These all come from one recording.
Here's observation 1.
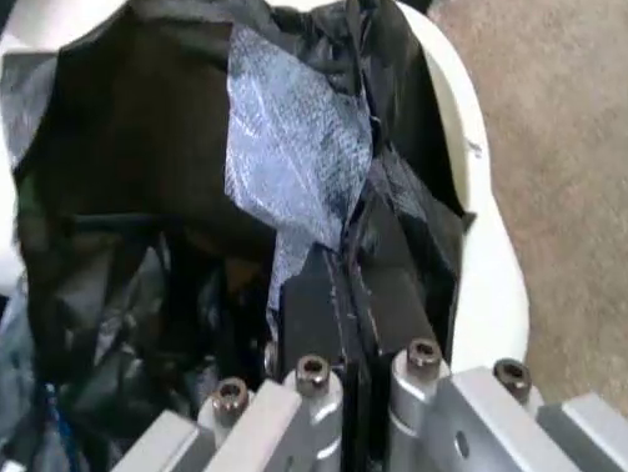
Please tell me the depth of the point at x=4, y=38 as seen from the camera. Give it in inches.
The camera is 17.5 inches from the point at x=4, y=38.

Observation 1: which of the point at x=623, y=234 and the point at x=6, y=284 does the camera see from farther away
The point at x=6, y=284 is further.

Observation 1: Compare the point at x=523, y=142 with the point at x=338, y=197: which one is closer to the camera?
the point at x=338, y=197

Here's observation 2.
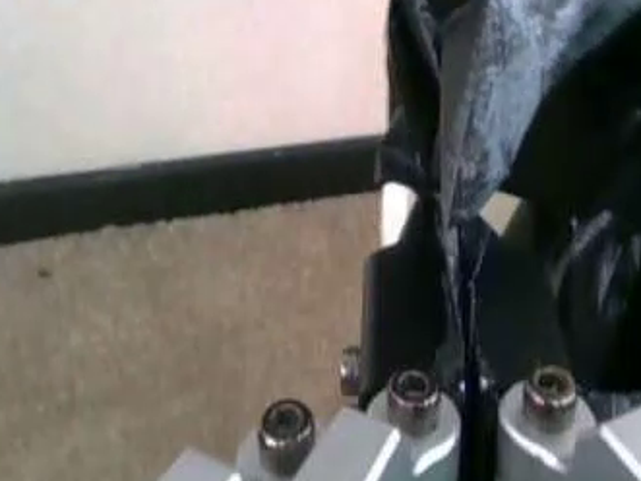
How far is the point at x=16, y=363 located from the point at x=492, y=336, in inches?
I'd say 19.1 inches.

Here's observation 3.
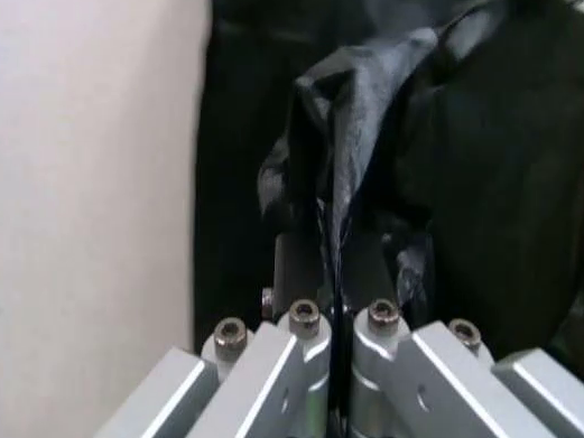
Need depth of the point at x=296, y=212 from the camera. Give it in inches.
I'd estimate 5.0 inches.

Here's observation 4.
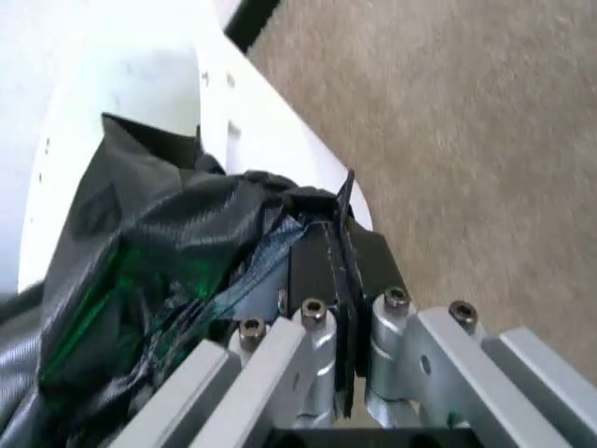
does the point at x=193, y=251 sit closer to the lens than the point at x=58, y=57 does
yes

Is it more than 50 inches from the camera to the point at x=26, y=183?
no

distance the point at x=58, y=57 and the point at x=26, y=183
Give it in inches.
Close to 7.9 inches.

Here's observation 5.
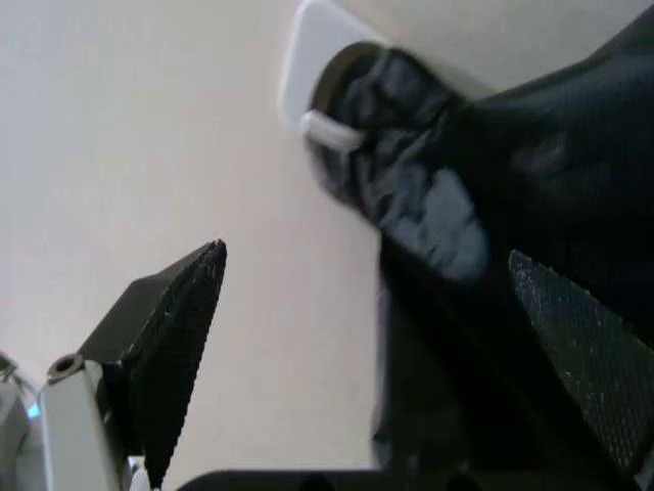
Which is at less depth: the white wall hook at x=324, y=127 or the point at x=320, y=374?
The white wall hook at x=324, y=127 is nearer the lens.

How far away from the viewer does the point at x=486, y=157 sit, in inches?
Estimated at 4.5 inches.

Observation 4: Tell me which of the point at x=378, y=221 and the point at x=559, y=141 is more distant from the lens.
Probably the point at x=378, y=221.

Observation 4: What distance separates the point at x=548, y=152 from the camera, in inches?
About 10.4 inches from the camera.

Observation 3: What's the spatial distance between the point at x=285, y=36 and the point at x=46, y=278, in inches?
About 7.7 inches.

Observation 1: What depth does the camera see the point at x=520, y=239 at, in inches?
17.5 inches.

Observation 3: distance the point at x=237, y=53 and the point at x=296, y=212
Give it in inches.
I get 4.1 inches.

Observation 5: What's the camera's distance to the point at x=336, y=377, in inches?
It's about 9.4 inches away.

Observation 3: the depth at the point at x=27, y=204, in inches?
8.7 inches or so.

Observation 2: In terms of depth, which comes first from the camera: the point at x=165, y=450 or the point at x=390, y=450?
The nearer one is the point at x=390, y=450.

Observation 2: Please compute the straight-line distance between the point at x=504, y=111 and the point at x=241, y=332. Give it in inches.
Just about 17.7 inches.

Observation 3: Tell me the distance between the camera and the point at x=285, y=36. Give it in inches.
Its depth is about 7.6 inches.

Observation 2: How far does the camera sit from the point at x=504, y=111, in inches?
It's roughly 4.3 inches from the lens.

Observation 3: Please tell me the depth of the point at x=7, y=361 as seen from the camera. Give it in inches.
Somewhere near 9.7 inches.

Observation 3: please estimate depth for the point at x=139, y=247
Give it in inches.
It's roughly 9.9 inches from the lens.

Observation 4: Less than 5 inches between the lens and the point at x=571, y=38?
no

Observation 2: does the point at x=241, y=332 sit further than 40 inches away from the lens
no

